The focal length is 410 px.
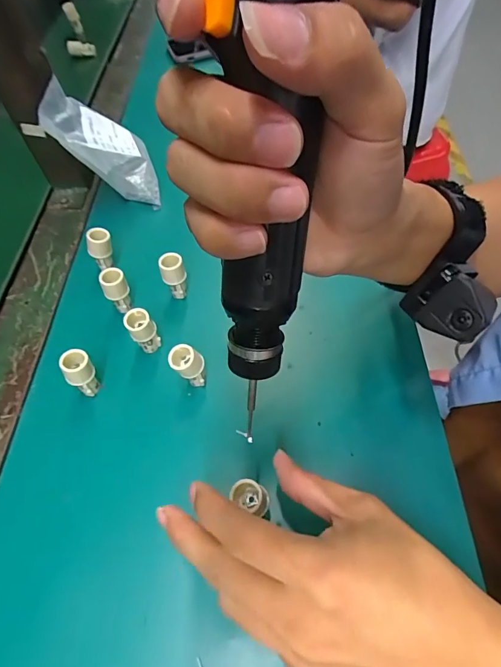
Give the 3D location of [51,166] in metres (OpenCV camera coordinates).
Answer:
(-0.208, -0.175, 0.433)

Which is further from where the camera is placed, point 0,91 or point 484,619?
point 0,91

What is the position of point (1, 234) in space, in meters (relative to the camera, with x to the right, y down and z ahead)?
(-0.273, -0.109, 0.453)

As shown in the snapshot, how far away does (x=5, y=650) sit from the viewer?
22.7 centimetres

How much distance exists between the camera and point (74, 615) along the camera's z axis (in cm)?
23.7

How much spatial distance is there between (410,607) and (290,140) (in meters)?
0.176

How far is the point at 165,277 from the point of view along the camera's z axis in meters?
0.340

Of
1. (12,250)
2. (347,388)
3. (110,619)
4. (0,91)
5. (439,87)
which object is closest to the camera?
(110,619)

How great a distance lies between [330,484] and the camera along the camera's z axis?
21.1cm

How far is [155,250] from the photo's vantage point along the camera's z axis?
0.415m

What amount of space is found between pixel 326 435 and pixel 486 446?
0.453ft

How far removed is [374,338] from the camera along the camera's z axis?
340mm

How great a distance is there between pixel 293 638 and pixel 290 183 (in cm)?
16.9

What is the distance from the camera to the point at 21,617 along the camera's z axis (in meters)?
0.236

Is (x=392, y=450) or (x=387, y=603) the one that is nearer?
(x=387, y=603)

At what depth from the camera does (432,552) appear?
182mm

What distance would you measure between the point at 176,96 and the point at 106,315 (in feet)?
0.841

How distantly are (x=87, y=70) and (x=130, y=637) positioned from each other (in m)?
0.798

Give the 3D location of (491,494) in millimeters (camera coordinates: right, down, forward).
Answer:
(179, 120, 307)

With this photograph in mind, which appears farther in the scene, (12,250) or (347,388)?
(12,250)

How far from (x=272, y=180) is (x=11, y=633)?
27.8cm

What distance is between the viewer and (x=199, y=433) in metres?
0.303

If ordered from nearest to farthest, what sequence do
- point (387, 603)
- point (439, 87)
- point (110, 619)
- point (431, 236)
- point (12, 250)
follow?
1. point (387, 603)
2. point (431, 236)
3. point (110, 619)
4. point (12, 250)
5. point (439, 87)
